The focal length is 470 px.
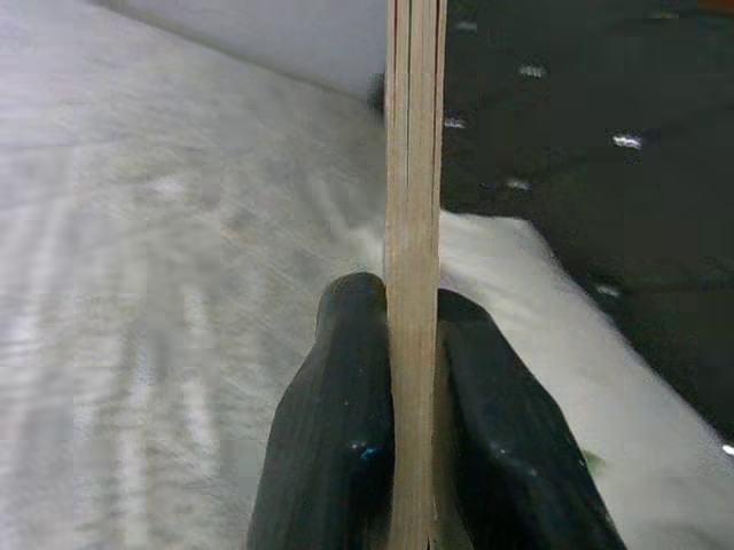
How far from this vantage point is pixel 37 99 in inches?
27.14

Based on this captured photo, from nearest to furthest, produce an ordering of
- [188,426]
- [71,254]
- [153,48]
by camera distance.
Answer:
[188,426] → [71,254] → [153,48]

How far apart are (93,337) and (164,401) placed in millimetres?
98

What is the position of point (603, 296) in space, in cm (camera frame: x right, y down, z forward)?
(36.5, 3.5, 74.4)

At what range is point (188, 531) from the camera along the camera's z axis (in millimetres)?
375

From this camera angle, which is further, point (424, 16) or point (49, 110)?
point (49, 110)

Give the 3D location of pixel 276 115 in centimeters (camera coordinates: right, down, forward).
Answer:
(-21.8, -35.7, 104.2)

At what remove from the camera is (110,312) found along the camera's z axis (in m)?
0.487

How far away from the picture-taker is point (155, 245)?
0.584 meters

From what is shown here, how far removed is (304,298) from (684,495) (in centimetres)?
48.2

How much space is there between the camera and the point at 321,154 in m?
1.002

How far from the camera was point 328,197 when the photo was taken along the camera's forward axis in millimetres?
882

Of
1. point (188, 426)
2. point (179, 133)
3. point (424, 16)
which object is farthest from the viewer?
point (179, 133)

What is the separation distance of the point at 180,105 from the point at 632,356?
0.860m

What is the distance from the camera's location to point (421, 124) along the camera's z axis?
3.32 inches

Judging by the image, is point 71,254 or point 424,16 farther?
point 71,254

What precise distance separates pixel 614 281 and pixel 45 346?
74.7 centimetres

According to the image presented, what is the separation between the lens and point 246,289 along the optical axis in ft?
1.983

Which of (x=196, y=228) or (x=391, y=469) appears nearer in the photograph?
(x=391, y=469)

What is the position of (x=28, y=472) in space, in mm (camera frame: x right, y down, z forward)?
(-264, 151, 354)

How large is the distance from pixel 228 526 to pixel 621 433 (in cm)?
40.0

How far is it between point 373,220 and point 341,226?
9.0 centimetres

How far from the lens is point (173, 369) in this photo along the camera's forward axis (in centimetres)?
47.3
